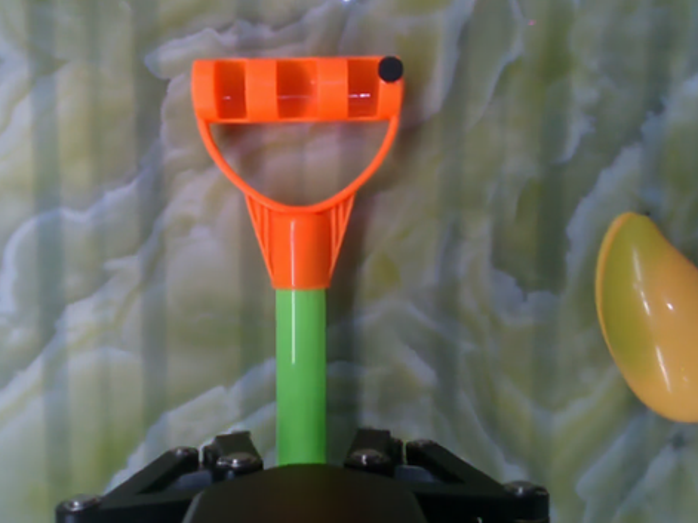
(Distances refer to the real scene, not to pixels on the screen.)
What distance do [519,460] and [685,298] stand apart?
9.2 cm

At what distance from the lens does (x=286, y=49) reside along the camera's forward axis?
25.7 cm

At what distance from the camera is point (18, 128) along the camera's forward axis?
0.833 feet

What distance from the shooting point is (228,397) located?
27.3 cm

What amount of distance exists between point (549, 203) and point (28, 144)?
206 millimetres

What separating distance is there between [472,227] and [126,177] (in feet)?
0.454

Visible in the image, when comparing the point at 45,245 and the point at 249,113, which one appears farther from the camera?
the point at 45,245

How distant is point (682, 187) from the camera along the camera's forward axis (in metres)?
0.274

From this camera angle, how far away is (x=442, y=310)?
0.274 meters

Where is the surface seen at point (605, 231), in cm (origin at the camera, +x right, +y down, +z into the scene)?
(10.2, -1.2, 27.4)

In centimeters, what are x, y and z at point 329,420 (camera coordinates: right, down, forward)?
(-0.8, 6.5, 27.7)

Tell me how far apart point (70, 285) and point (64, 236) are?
0.064 ft

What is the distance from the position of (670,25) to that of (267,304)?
0.627ft

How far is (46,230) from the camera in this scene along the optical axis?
0.259 m

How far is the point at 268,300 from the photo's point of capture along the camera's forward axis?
10.58 inches

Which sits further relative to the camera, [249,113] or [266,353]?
[266,353]

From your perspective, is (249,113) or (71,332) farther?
(71,332)

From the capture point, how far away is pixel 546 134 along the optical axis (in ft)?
0.878

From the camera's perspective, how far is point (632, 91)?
0.268 meters

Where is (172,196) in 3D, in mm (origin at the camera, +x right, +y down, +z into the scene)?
(-70, -26, 261)

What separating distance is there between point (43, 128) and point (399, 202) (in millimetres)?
142
